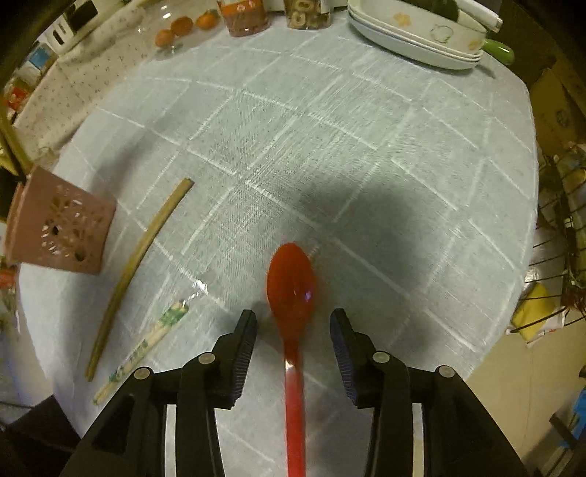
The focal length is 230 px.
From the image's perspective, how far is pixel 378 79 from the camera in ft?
0.480

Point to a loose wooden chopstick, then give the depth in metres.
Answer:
[135,264], 0.142 metres

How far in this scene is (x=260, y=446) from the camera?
4.50 inches

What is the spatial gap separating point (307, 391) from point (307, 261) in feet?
0.256

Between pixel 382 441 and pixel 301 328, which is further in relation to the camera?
pixel 301 328

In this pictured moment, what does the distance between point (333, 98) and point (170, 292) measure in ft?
0.630

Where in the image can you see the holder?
[62, 224]

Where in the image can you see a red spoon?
(290, 282)

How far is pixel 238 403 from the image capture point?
121mm

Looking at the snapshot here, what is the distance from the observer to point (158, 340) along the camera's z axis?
133 mm

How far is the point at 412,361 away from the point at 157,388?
0.135 m

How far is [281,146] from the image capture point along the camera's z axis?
14.4 cm

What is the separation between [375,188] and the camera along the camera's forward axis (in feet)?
0.435

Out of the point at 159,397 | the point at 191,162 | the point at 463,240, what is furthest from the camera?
the point at 191,162

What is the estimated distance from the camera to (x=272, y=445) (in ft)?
0.374

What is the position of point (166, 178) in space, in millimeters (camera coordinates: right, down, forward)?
(-103, -64, 153)

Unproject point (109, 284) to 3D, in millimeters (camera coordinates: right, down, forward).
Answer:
(-160, 23, 146)

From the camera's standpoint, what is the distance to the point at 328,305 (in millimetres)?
126

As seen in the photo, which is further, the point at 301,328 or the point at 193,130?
the point at 193,130

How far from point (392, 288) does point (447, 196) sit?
0.254 ft
